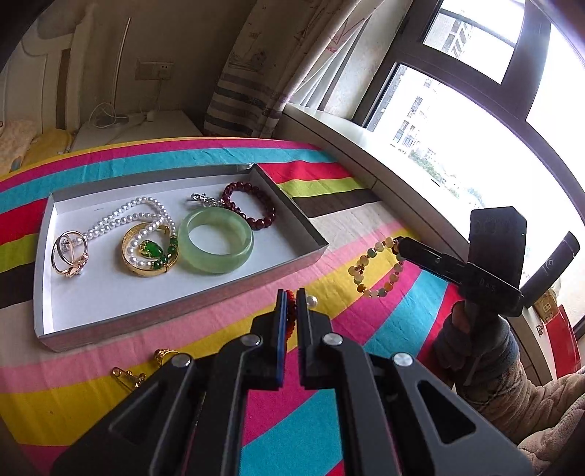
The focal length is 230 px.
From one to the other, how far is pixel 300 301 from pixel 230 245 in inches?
5.58

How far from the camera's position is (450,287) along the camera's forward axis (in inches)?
14.03

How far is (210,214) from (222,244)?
3.6 cm

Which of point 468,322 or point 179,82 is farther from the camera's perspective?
point 179,82

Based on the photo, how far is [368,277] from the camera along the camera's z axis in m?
0.28

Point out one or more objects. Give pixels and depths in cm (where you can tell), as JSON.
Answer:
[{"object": "window sill", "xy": [366, 147]}, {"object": "red cord bracelet", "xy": [290, 304]}, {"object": "jade bangle", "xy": [216, 242]}, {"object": "dark red bead bracelet", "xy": [252, 205]}, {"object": "white tray", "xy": [48, 293]}, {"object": "gold pin", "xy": [128, 377], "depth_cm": 10.6}]

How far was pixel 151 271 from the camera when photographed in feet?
0.55

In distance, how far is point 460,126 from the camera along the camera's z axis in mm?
626

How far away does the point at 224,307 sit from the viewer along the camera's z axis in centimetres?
18.4

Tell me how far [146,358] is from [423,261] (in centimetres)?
24.4

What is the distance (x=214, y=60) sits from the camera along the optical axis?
0.77 m

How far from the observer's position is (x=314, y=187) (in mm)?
404

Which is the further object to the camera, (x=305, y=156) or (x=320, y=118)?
(x=320, y=118)

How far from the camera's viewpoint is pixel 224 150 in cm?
38.3

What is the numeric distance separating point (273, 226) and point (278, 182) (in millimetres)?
120

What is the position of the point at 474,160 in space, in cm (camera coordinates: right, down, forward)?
(73.9, -32.6, 64.0)

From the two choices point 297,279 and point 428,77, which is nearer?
point 297,279

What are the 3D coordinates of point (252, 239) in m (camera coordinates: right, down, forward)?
(-0.039, -0.002, 0.224)
